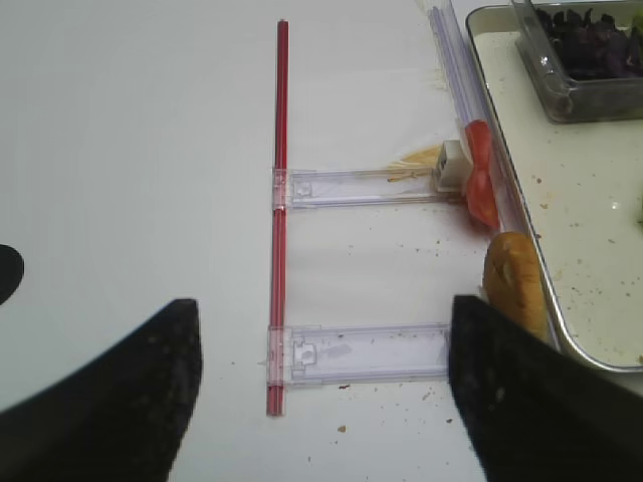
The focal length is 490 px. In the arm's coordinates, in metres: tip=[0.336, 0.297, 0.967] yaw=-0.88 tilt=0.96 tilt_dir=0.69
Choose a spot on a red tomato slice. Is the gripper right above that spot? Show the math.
Red tomato slice: at (480, 200)
Going straight down, the gripper lands at: (319, 459)
Gap right in the picture ≈ 0.118 m
Gap up in the picture ≈ 0.165 m
Picture right, in the arm's axes = (cos(yaw), sin(yaw)) = (cos(-0.88), sin(-0.88)) = (0.637, -0.771)
Picture up, in the arm's axes = (-sin(yaw), cos(yaw)) = (0.771, 0.637)
Move = gap right × picture right + gap up × picture up = 0.118 × (0.637, -0.771) + 0.165 × (0.771, 0.637) = (0.202, 0.014) m
Goal = tip + move = (0.336, 0.297) + (0.202, 0.014) = (0.538, 0.311) m
Distance to move = √(0.202² + 0.014²) = 0.202 m
Lined up (within 0.02 m)? 0.202 ≥ 0.02, so no
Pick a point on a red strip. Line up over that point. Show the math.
Red strip: at (277, 296)
Going straight down, the gripper lands at: (319, 459)
Gap right in the picture ≈ -0.029 m
Gap up in the picture ≈ 0.106 m
Picture right, in the arm's axes = (cos(yaw), sin(yaw)) = (cos(-0.88), sin(-0.88)) = (0.637, -0.771)
Picture up, in the arm's axes = (-sin(yaw), cos(yaw)) = (0.771, 0.637)
Move = gap right × picture right + gap up × picture up = -0.029 × (0.637, -0.771) + 0.106 × (0.771, 0.637) = (0.063, 0.090) m
Goal = tip + move = (0.336, 0.297) + (0.063, 0.090) = (0.399, 0.387) m
Distance to move = √(0.063² + 0.090²) = 0.110 m
Lined up before the move (within 0.02 m)? 0.110 ≥ 0.02, so no
